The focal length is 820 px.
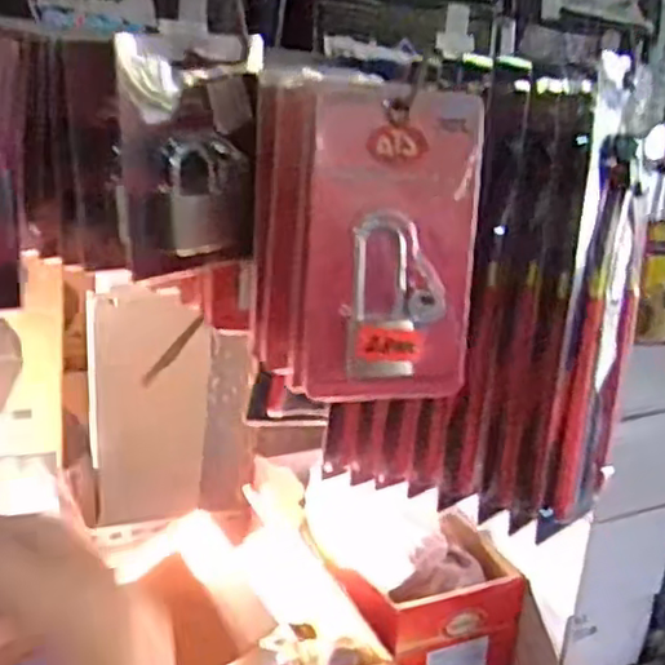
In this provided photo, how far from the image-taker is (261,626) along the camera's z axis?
0.710 m

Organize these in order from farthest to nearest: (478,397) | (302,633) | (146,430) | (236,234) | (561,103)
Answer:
(146,430), (302,633), (478,397), (561,103), (236,234)

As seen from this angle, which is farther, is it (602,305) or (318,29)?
(318,29)

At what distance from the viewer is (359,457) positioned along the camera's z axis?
542 millimetres

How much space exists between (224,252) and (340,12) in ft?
0.712

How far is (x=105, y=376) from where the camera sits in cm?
154.4

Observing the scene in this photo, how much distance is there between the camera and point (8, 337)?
97.8 cm

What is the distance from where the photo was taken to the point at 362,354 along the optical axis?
377 mm

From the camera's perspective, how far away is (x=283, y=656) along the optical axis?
0.730 meters

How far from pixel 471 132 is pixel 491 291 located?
12.4 centimetres

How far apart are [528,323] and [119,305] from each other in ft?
3.797

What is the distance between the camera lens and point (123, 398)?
1.472 meters

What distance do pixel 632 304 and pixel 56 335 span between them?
2.363 ft

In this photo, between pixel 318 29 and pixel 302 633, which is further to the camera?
pixel 302 633

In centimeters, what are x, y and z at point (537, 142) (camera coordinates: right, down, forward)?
(11.3, -10.4, 45.3)

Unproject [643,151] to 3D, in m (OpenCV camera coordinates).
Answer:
(0.165, -0.096, 0.439)

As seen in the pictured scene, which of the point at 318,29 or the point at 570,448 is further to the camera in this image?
the point at 318,29

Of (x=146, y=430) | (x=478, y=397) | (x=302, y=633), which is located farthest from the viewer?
(x=146, y=430)

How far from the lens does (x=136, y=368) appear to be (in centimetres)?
144.5

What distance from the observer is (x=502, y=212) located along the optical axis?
0.474 meters

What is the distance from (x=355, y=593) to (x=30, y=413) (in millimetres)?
481

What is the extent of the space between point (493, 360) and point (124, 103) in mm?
254

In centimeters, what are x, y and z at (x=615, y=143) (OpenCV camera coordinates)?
(14.9, -9.9, 43.6)
